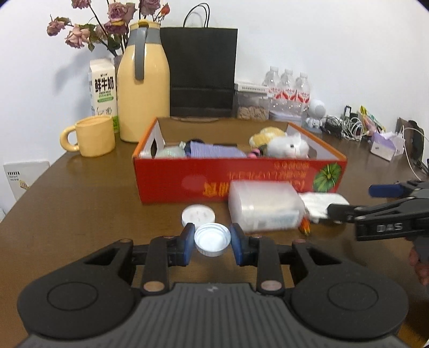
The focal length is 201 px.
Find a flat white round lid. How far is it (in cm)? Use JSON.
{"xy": [198, 215], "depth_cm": 24.0}
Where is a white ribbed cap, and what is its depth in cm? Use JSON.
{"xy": [212, 241], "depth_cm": 13.4}
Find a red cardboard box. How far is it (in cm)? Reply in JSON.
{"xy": [188, 182], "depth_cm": 25.2}
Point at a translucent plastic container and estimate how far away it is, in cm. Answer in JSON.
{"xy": [266, 206], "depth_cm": 21.8}
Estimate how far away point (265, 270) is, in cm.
7.0
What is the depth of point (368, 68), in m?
0.635
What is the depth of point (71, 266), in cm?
5.9
